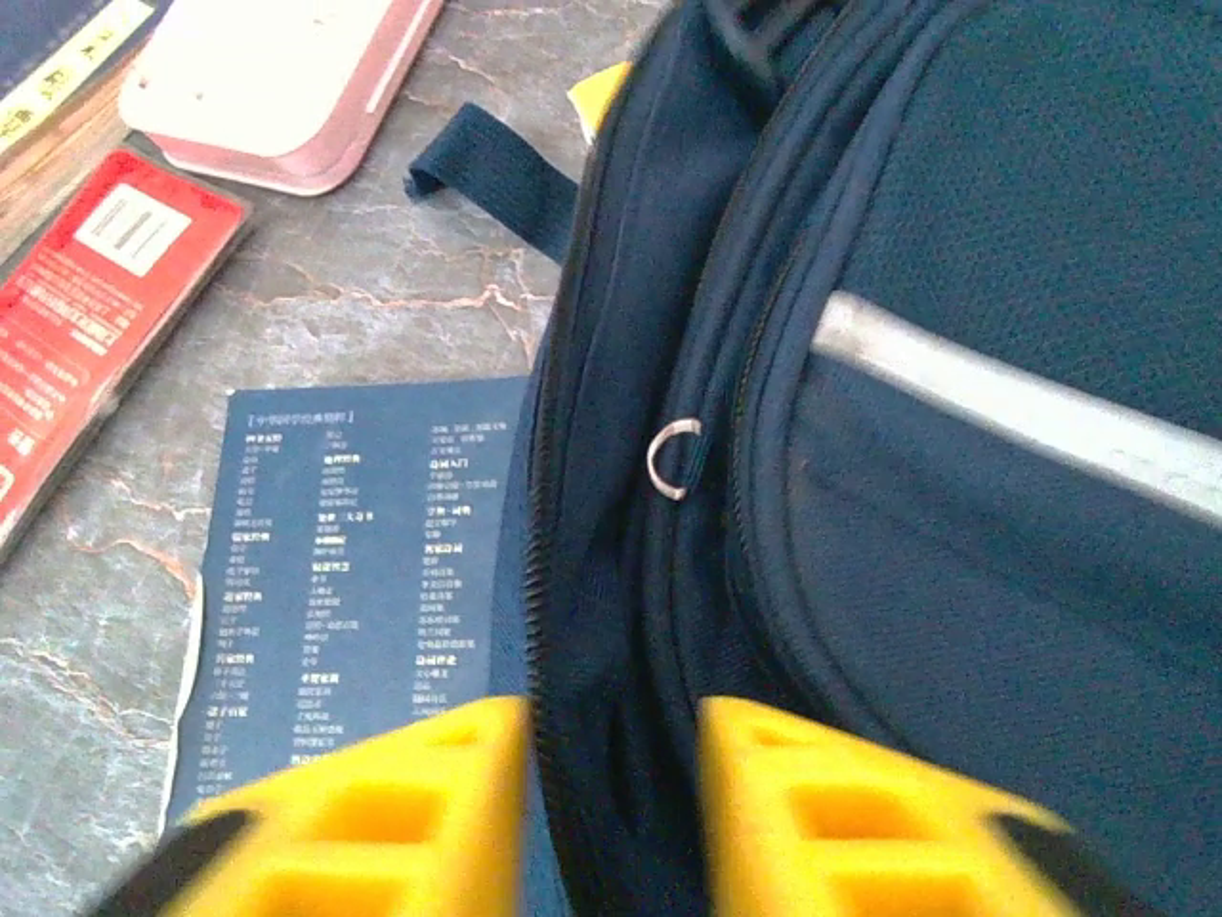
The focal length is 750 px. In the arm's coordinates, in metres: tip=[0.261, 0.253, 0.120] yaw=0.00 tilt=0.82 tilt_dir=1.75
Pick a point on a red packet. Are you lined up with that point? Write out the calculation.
Red packet: at (100, 291)
Going straight down, the gripper lands at: (701, 727)
Error right in the image ≈ -0.203 m
Error up in the image ≈ 0.143 m
Image right, in the arm's axes = (cos(yaw), sin(yaw)) = (cos(0.00), sin(0.00)) = (1.000, 0.000)
Image up, in the arm's axes = (-sin(yaw), cos(yaw)) = (0.000, 1.000)
Move = error right * image right + error up * image up = -0.203 * (1.000, 0.000) + 0.143 * (0.000, 1.000) = (-0.203, 0.143) m
Goal = tip + move = (0.261, 0.253) + (-0.203, 0.143) = (0.058, 0.396) m
Length of the move = sqrt((-0.203)^2 + 0.143^2) = 0.248 m
Lined up (within 0.02 m)? 0.248 >= 0.02, so no
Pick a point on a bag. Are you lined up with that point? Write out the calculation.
Bag: at (978, 186)
Going straight down, the gripper lands at: (701, 727)
Error right in the image ≈ 0.063 m
Error up in the image ≈ 0.094 m
Image right, in the arm's axes = (cos(yaw), sin(yaw)) = (cos(0.00), sin(0.00)) = (1.000, 0.000)
Image up, in the arm's axes = (-sin(yaw), cos(yaw)) = (0.000, 1.000)
Move = error right * image right + error up * image up = 0.063 * (1.000, 0.000) + 0.094 * (0.000, 1.000) = (0.063, 0.094) m
Goal = tip + move = (0.261, 0.253) + (0.063, 0.094) = (0.324, 0.347) m
Length of the move = sqrt(0.063^2 + 0.094^2) = 0.113 m
Lined up (within 0.02 m)? 0.113 >= 0.02, so no
